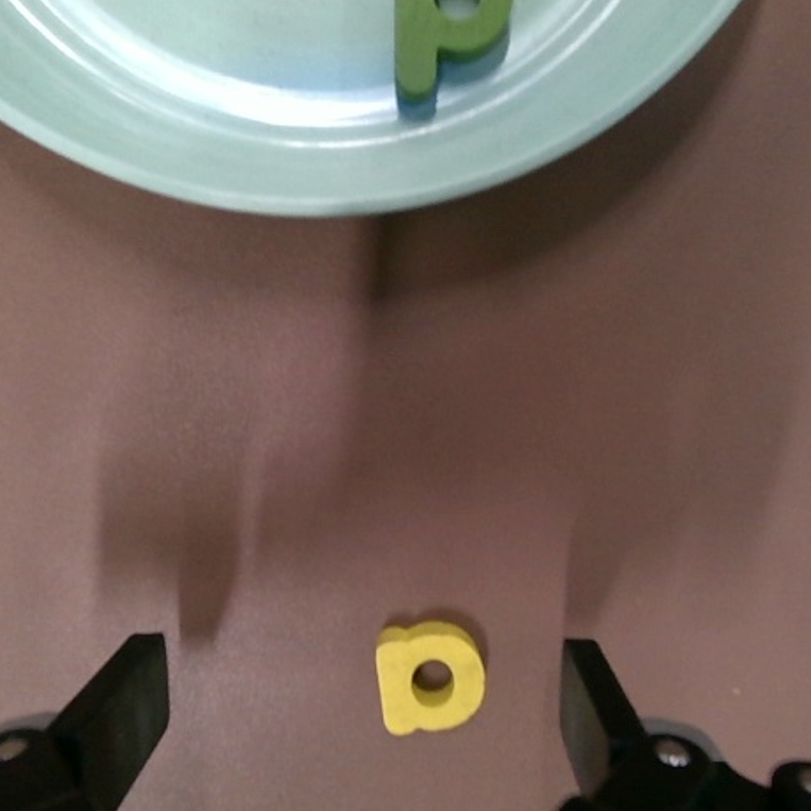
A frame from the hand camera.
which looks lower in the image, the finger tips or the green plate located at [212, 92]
the finger tips
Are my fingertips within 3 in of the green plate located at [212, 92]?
no
